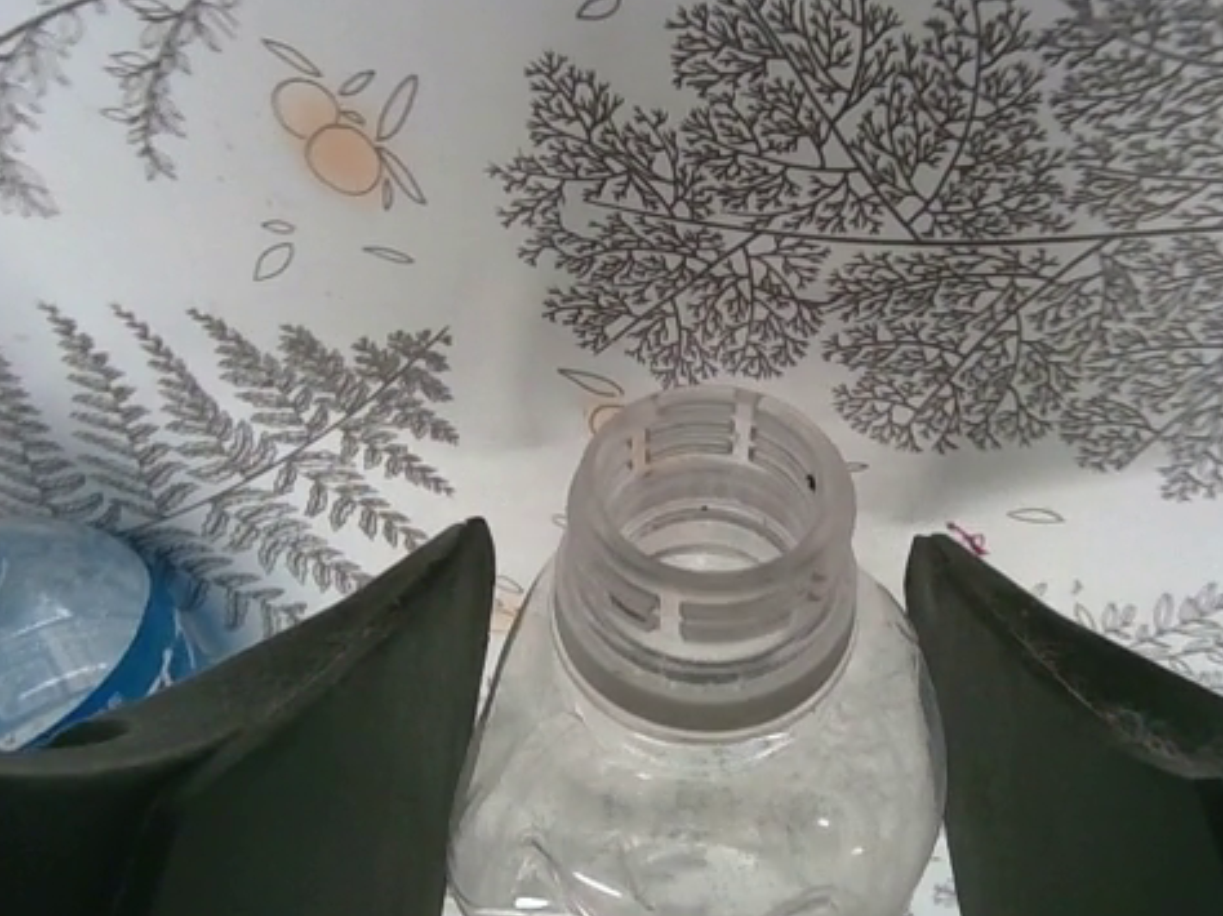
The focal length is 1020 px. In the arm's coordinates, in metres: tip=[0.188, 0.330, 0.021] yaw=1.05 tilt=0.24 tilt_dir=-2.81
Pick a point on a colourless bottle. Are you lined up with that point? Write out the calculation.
Colourless bottle: at (703, 837)
Spot straight below the gripper: (700, 549)
Error right in the image ≈ 0.009 m
Error up in the image ≈ 0.001 m
Image right, in the arm's axes = (cos(yaw), sin(yaw)) = (cos(1.05), sin(1.05)) = (0.498, 0.867)
Image up, in the arm's axes = (-sin(yaw), cos(yaw)) = (-0.867, 0.498)
Move = error right × image right + error up × image up = 0.009 × (0.498, 0.867) + 0.001 × (-0.867, 0.498) = (0.004, 0.008) m
New position = tip + move = (0.188, 0.330) + (0.004, 0.008) = (0.192, 0.338) m
Length of the move = √(0.004² + 0.008²) = 0.009 m
Lined up (within 0.02 m)? 0.009 < 0.02, so yes
